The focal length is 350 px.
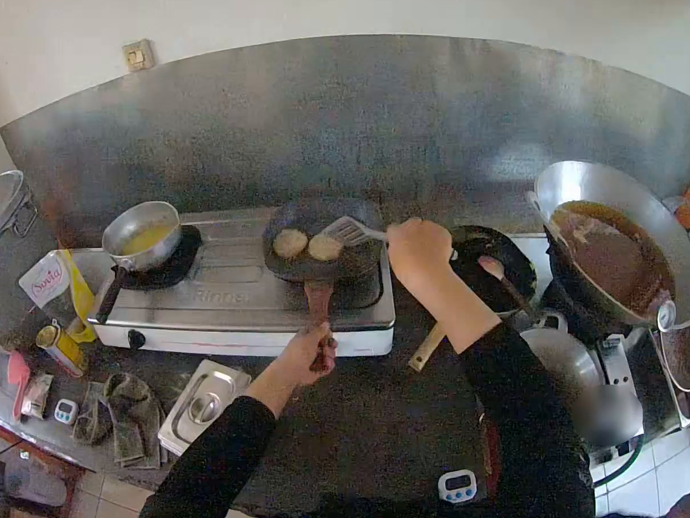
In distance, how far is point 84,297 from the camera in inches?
27.15

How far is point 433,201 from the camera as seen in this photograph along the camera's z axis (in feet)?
3.43

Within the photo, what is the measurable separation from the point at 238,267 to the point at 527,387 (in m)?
0.67

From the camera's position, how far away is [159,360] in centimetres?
68.6

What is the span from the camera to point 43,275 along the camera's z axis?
592 millimetres

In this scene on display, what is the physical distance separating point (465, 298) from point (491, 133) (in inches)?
28.05

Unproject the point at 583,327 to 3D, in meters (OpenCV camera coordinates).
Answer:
(0.544, 0.153, 0.644)

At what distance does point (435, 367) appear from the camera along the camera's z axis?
2.026 feet

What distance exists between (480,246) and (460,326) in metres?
0.61

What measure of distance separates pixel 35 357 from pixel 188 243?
54.2cm

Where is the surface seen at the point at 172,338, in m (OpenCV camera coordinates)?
(-0.378, 0.180, 0.696)

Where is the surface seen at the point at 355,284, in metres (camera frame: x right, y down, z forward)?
(0.022, 0.052, 0.708)

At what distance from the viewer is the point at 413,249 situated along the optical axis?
42.4 centimetres

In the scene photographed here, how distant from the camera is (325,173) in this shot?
0.98m

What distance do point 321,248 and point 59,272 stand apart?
2.063 feet

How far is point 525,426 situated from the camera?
0.54 meters

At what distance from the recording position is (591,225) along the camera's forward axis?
740 mm

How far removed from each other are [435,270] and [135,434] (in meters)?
0.65
